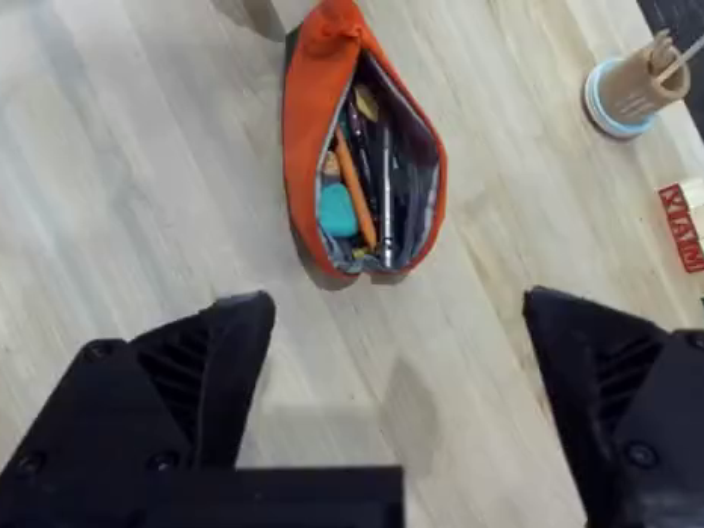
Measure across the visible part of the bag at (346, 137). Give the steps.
Physical span ≈ 11.7 cm
Opposite edges: (282, 141), (435, 133)
Apparent span = √((435 − 282)² + (141 − 133)²) = 153 px
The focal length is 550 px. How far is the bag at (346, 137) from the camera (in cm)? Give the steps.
Distance from the camera = focal length × physical span / apparent span = 550 × 11.7 / 153 = 42.1 cm
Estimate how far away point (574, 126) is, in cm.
55.3
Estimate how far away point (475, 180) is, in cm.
51.1
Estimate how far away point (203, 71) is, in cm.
45.2
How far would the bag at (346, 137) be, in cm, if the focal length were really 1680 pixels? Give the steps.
Distance from the camera = focal length × physical span / apparent span = 1680 × 11.7 / 153 = 128.5 cm
